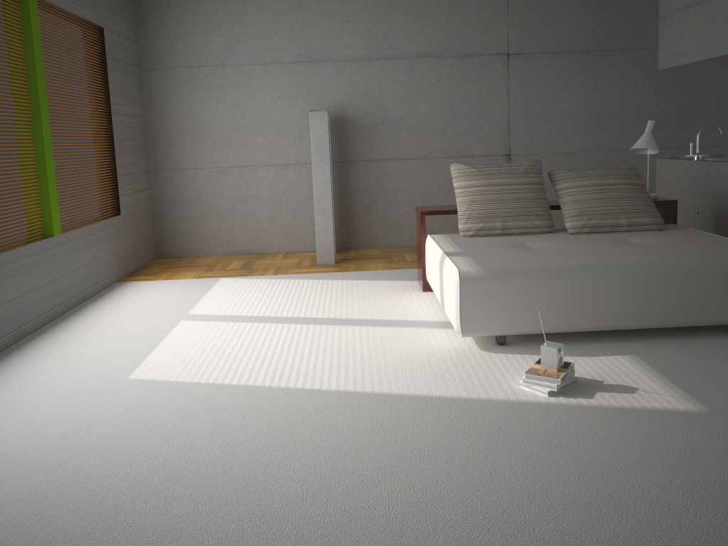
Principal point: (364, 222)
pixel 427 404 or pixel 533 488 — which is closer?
pixel 533 488

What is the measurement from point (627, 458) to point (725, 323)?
6.16ft

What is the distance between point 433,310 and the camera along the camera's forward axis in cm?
493

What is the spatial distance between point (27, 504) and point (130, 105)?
5.46 m

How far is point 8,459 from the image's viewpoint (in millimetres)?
2799

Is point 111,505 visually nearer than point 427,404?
Yes

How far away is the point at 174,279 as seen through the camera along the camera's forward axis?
21.4 ft

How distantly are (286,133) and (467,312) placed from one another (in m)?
4.42

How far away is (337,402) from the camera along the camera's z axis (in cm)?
327

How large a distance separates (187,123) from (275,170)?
1204 mm

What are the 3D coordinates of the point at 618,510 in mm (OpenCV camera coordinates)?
(904, 1024, 2235)

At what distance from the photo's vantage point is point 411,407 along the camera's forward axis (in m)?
3.17

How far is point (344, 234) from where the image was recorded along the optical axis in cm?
787

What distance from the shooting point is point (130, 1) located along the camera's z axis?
7290 millimetres

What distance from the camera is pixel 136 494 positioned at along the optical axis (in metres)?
2.47

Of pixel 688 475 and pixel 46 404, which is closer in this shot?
pixel 688 475

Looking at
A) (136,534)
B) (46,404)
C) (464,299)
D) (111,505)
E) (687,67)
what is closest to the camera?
(136,534)

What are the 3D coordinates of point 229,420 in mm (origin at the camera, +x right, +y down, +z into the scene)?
(-665, 977, 3103)

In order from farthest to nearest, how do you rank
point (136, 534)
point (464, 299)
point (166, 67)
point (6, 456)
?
point (166, 67) → point (464, 299) → point (6, 456) → point (136, 534)

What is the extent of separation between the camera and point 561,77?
768 cm

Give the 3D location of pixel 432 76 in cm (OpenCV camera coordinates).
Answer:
(83, -178, 765)

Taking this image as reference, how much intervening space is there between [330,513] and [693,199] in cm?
535

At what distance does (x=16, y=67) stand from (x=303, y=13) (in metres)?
3.48
